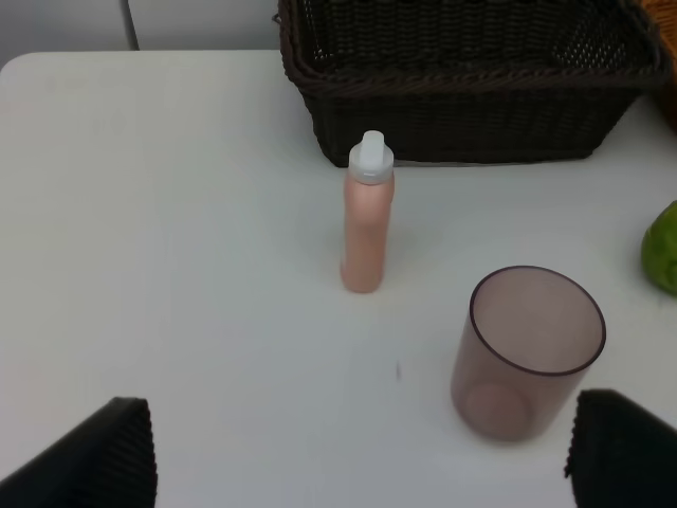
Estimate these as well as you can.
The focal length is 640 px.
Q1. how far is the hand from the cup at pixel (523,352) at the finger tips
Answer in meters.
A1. 0.299

